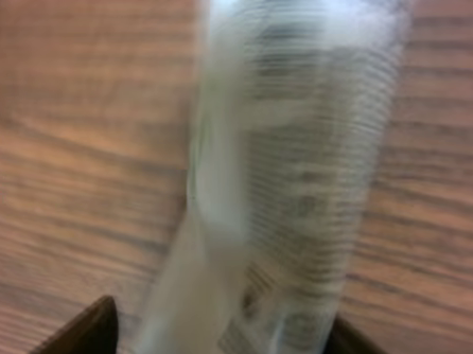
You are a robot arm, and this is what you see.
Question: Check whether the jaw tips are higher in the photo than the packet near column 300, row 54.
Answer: No.

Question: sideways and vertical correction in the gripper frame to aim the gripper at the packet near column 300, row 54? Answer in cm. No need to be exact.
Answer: Go 3 centimeters to the right and 6 centimeters up.

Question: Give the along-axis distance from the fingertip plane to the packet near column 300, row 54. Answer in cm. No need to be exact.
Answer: That'd be 4 centimeters.

